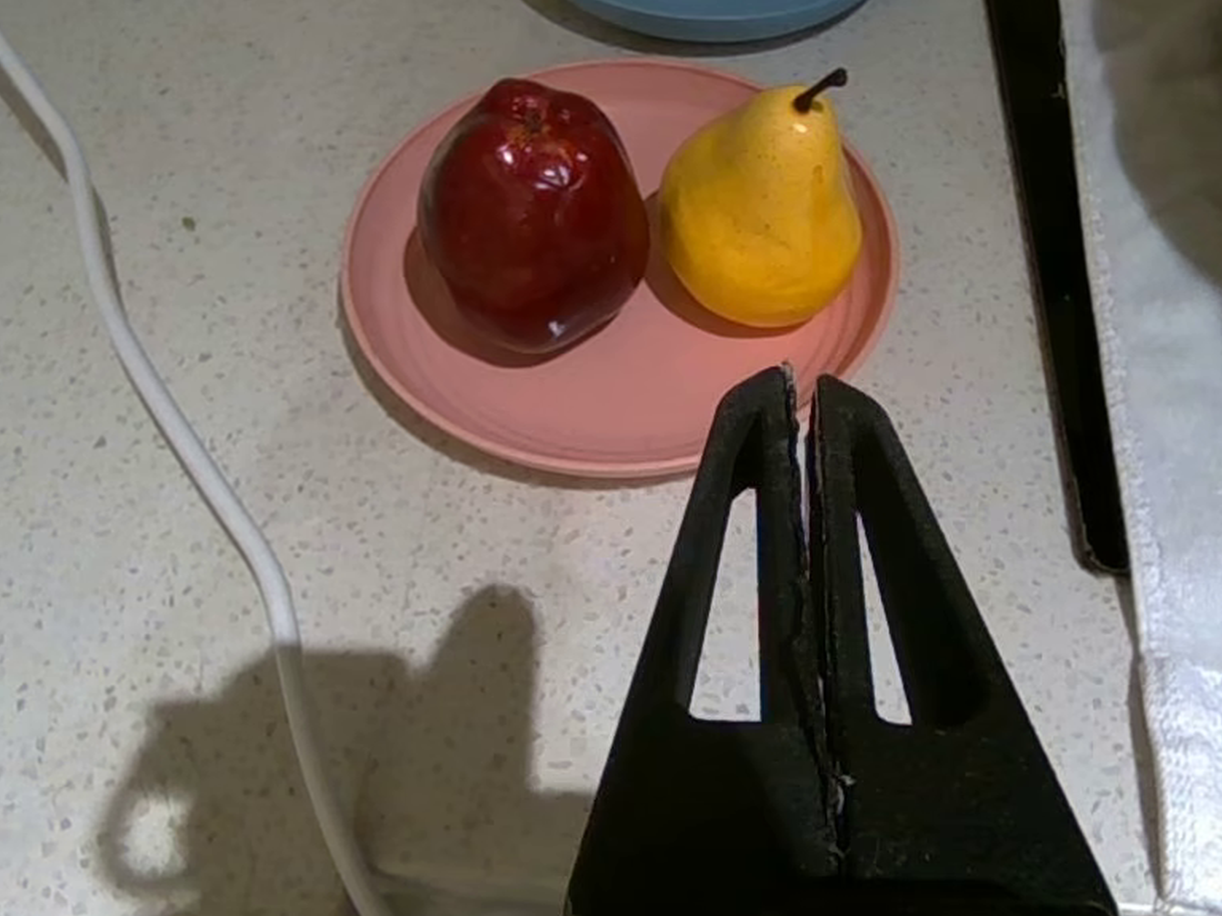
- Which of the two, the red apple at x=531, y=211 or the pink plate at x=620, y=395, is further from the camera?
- The pink plate
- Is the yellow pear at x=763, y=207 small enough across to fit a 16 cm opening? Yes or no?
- Yes
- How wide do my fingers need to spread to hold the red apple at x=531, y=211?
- 6.6 cm
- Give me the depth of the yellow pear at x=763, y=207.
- 31.6 cm
